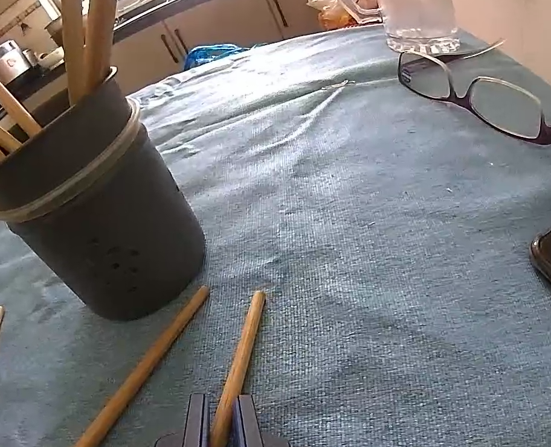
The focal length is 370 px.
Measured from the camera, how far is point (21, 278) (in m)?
0.228

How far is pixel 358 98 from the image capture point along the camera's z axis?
268 millimetres

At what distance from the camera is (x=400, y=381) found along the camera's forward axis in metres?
0.112

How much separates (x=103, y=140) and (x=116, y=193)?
22 mm

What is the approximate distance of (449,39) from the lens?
1.031 feet

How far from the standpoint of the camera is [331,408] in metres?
0.112

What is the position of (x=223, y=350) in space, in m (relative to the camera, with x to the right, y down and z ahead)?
(-0.020, 0.050, 0.140)

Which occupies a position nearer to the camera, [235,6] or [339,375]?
[339,375]

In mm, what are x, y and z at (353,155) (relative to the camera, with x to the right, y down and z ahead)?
(46, -41, 214)

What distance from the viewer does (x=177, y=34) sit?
3.975 ft

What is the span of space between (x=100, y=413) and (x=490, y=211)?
0.196 meters

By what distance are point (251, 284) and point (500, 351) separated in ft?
0.354

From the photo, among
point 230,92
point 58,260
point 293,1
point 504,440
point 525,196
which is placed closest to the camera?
point 504,440

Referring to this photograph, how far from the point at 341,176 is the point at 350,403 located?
125 mm

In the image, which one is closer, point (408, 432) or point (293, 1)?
point (408, 432)

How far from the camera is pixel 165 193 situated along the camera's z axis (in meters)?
0.156

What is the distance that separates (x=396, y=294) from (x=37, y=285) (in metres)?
0.222

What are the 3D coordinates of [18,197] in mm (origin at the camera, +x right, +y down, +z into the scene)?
(-91, -14, 112)

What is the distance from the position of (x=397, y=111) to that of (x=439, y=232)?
0.392ft

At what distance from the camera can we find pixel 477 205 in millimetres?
162

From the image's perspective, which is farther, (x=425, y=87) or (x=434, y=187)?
(x=425, y=87)

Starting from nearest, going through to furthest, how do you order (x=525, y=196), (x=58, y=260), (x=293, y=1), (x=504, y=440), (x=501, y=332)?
(x=504, y=440) → (x=501, y=332) → (x=58, y=260) → (x=525, y=196) → (x=293, y=1)

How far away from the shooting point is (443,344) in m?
0.118
